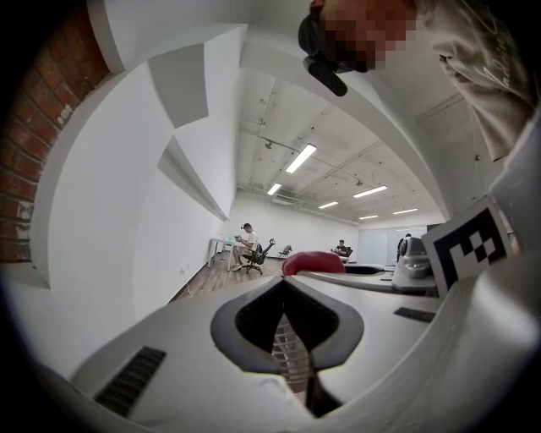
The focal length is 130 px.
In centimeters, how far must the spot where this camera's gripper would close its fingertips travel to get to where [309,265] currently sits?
3.3

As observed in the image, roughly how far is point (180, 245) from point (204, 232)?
1.083m

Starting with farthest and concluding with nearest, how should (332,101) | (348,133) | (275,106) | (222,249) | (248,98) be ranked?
1. (222,249)
2. (348,133)
3. (275,106)
4. (248,98)
5. (332,101)

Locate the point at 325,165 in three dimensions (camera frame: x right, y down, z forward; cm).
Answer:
(123.1, -134.3, 345.3)

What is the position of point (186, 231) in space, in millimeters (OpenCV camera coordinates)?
(-1227, 249, 1402)

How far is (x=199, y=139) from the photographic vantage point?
87.6 centimetres

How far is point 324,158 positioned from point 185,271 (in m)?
3.795

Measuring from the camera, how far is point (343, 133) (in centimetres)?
226.0

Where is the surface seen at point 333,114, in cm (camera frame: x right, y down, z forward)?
(92.6, -176.6, 188.7)

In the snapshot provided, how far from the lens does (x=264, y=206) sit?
208.50 inches

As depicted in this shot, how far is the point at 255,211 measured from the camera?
16.999 ft

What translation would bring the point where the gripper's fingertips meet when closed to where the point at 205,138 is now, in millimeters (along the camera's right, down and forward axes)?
(-722, -744, 882)

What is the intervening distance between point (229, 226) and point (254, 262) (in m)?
2.246

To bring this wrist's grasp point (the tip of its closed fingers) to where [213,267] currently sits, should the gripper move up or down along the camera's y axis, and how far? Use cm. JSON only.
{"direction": "down", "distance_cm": 130.8}

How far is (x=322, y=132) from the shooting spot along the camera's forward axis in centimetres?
235.1

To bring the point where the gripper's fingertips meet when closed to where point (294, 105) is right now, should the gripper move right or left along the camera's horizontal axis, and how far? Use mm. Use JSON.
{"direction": "right", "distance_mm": 204}

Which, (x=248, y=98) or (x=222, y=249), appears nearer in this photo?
(x=248, y=98)

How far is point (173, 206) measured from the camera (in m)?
1.003

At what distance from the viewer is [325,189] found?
15.760 feet

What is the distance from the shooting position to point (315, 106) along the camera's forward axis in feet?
5.830

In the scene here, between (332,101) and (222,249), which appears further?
(222,249)

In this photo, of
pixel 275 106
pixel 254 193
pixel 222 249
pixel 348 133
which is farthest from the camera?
pixel 254 193

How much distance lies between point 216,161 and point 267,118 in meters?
1.397

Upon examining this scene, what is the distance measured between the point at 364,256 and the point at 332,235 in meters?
1.733

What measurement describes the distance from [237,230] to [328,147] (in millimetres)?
4232

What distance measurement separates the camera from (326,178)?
405.8cm

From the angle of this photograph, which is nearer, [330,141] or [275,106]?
[275,106]
